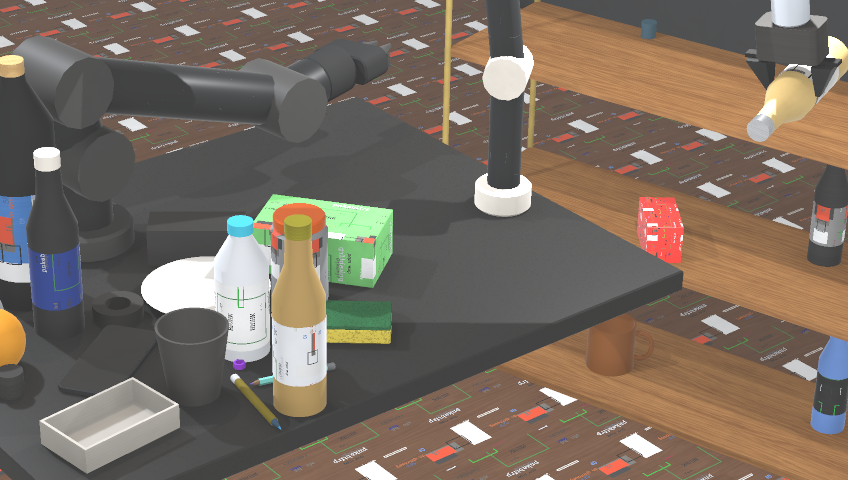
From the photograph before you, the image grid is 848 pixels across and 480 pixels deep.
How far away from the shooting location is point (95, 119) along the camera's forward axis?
8.033 ft

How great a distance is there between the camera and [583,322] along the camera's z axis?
8.050 ft

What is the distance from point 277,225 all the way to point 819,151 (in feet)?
3.817

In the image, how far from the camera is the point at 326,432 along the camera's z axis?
2235 mm

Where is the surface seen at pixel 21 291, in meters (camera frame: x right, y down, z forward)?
(-0.486, 0.062, 2.404)

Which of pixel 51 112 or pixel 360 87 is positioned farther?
pixel 360 87

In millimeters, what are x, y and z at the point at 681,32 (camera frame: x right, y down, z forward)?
(674, -543, 5210)

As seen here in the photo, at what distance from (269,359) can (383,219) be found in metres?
0.280

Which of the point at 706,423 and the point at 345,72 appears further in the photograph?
the point at 706,423

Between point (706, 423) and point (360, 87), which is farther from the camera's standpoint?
point (360, 87)

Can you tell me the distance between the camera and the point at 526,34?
3629mm

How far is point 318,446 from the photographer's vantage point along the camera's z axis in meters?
3.541

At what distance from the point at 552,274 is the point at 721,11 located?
2732mm

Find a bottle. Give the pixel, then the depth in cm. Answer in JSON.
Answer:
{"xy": [793, 94], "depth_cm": 249.7}

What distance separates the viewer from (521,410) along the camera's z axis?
3660 millimetres

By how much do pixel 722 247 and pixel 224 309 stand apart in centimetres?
147.9

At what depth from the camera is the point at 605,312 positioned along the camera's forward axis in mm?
2474

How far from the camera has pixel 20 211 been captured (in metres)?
2.354
